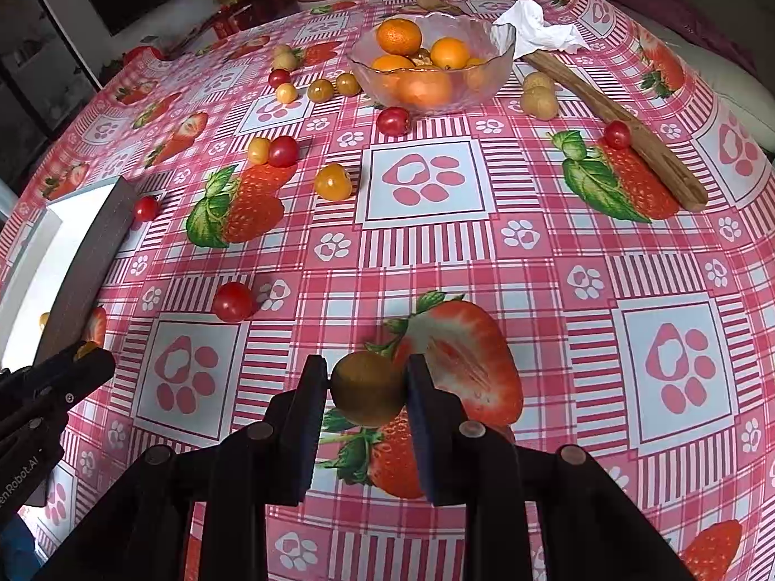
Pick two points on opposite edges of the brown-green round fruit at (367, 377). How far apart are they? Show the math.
True span ≈ 2.6 cm
Edge pixels: (367, 350), (367, 427)
Span in pixels = 427 - 350 = 77 px
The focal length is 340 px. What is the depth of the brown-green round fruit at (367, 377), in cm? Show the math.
Depth = focal length * true span / span in pixels = 340 * 2.6 / 77 = 11.5 cm
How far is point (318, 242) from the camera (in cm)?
18.3
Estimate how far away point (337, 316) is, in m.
0.158
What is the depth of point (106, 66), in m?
1.446
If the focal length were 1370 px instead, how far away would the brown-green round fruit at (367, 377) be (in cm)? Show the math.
Depth = focal length * true span / span in pixels = 1370 * 2.6 / 77 = 46.3 cm
